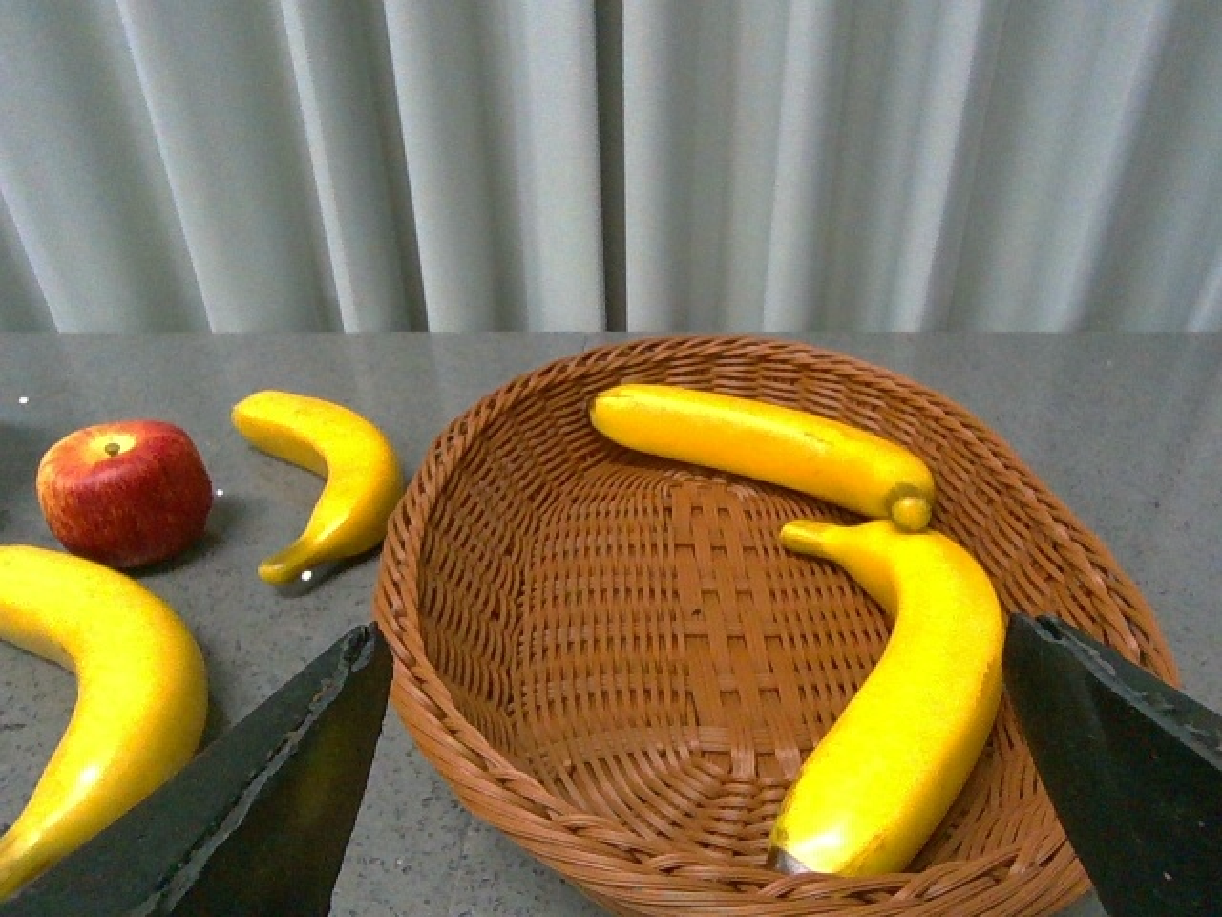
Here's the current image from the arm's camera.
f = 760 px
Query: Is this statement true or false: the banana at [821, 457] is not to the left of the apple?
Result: True
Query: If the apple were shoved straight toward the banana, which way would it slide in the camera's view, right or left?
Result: Right
